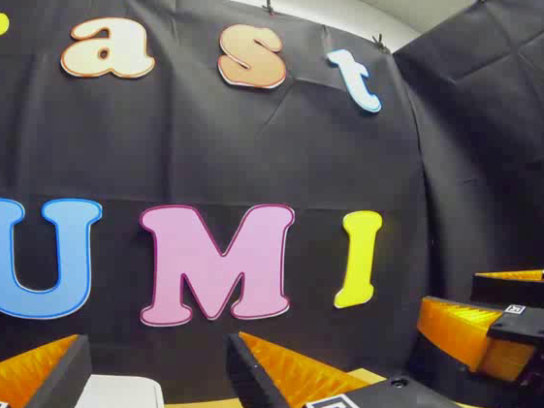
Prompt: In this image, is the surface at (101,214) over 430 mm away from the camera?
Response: Yes.

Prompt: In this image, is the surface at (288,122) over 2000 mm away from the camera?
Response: No.

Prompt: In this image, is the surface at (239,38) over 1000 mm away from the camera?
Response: No.

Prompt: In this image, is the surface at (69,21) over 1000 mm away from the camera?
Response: No.

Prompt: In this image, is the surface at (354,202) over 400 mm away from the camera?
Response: Yes.

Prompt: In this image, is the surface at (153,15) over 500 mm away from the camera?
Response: Yes.

